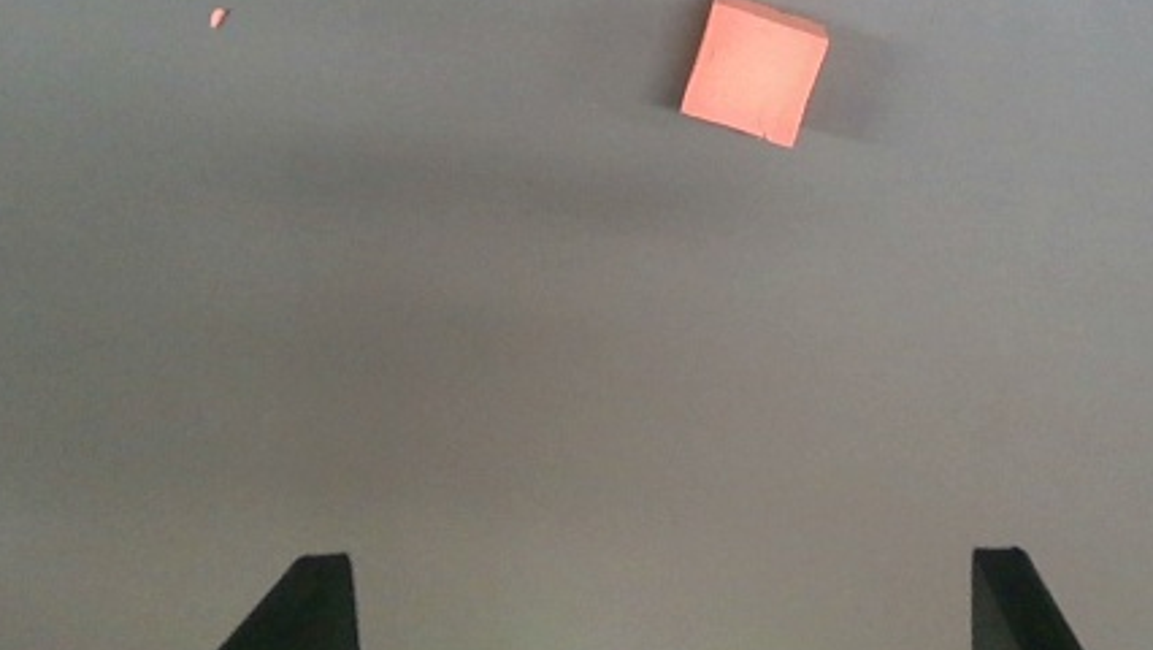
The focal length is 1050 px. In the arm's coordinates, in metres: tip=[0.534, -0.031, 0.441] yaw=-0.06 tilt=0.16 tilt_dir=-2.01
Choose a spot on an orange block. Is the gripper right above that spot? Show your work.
Orange block: pixel (761, 69)
Where the gripper would land: (751, 100)
Offset right in the image ≈ 0.005 m
Offset up in the image ≈ 0.016 m
Image right, in the arm's axes = (cos(yaw), sin(yaw)) = (cos(-0.06), sin(-0.06)) = (0.998, -0.060)
Image up, in the arm's axes = (-sin(yaw), cos(yaw)) = (0.060, 0.998)
Move = offset right * image right + offset up * image up = 0.005 * (0.998, -0.060) + 0.016 * (0.060, 0.998) = (0.006, 0.016) m
New position = tip + move = (0.534, -0.031) + (0.006, 0.016) = (0.540, -0.015) m
Distance to move = sqrt(0.006^2 + 0.016^2) = 0.017 m
Lined up (within 0.02 m)? 0.017 < 0.02, so yes
